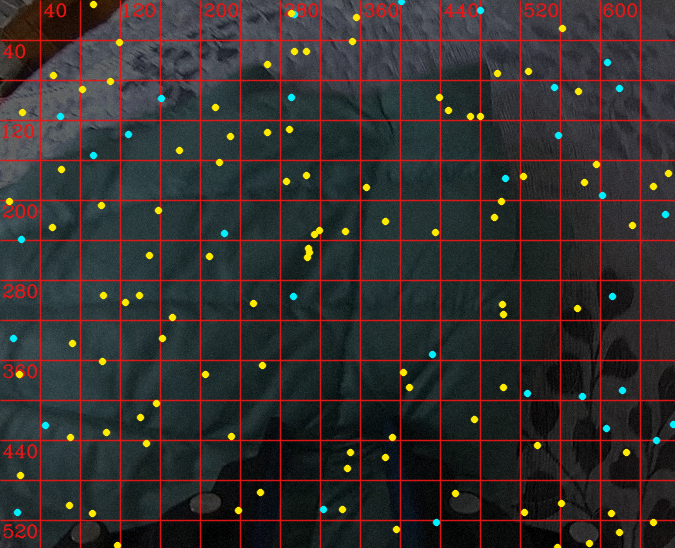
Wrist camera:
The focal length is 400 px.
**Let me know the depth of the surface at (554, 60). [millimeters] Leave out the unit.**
252

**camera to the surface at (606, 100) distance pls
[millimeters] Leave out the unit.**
227

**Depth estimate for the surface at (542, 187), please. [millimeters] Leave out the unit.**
207

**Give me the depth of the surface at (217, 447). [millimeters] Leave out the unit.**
136

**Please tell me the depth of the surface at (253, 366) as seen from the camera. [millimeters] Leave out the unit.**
141

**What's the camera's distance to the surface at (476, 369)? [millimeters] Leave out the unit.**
124

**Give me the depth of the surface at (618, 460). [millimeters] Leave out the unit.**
141

